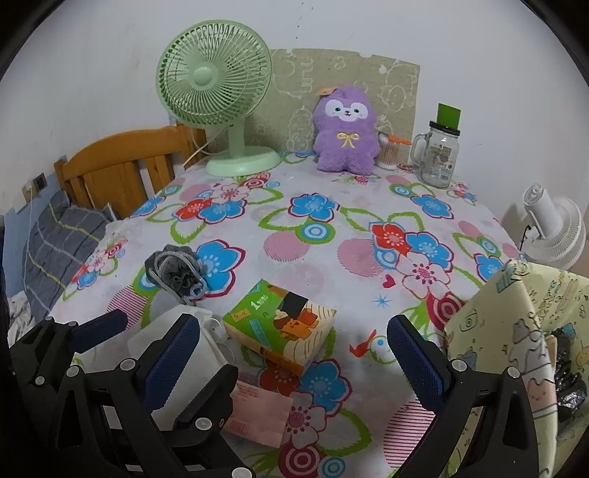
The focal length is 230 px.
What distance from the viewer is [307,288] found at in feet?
0.702

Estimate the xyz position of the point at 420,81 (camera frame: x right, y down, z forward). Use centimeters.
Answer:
(31.5, -41.7, 37.0)

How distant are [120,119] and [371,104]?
78.8 cm

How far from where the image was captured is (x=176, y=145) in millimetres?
535

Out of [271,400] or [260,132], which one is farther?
[260,132]

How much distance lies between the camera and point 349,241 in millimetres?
267

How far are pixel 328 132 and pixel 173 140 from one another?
1.421 ft

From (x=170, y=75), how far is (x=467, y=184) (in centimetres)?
77.2

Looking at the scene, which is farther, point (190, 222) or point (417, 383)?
point (190, 222)

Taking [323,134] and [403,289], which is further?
[323,134]

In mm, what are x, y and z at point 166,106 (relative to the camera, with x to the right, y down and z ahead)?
(-239, -276, 314)

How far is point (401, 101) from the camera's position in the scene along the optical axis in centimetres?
41.9

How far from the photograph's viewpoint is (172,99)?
299mm

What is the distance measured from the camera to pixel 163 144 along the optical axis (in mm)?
536

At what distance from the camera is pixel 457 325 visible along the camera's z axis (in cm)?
13.7

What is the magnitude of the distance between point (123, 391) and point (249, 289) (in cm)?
16.5

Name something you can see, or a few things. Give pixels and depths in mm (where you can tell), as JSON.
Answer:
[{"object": "yellow fabric bin", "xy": [515, 349]}, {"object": "tissue pack", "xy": [280, 323], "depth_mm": 155}, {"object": "pink packet", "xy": [258, 412], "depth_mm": 119}]

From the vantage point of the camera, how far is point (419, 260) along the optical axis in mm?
239
